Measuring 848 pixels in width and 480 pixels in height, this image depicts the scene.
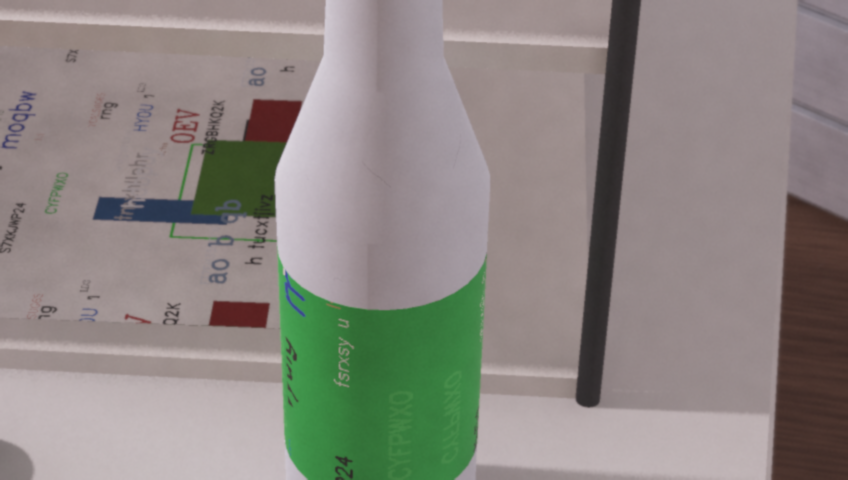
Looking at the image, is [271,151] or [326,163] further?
[271,151]

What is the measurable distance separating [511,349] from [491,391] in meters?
0.017

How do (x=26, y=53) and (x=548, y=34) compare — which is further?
(x=26, y=53)

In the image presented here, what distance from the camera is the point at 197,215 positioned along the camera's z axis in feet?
2.373

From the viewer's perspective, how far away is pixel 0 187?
73.5 cm

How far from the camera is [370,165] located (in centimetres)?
49.6

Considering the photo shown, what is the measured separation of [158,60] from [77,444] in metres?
0.226

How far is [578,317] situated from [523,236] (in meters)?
0.051

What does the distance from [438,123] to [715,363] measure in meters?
0.217

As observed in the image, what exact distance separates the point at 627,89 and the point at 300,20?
0.103 metres

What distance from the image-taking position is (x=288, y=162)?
0.515m

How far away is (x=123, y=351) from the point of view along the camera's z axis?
0.661 metres

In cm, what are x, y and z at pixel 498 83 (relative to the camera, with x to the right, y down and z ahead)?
(3.2, -6.6, 80.1)

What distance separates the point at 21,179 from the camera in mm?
740

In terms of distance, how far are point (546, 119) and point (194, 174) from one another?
0.484 ft

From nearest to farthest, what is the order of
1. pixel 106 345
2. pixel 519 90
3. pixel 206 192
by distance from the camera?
pixel 106 345
pixel 206 192
pixel 519 90

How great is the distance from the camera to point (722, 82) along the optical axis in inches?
32.37

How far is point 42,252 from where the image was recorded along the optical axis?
704 millimetres

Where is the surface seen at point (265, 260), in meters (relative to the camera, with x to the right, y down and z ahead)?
(-0.059, 0.008, 0.702)

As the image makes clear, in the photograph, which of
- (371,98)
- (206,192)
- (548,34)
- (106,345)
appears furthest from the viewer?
(206,192)

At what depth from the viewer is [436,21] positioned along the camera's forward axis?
488 millimetres

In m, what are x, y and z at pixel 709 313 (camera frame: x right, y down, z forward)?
(0.106, 0.027, 0.698)
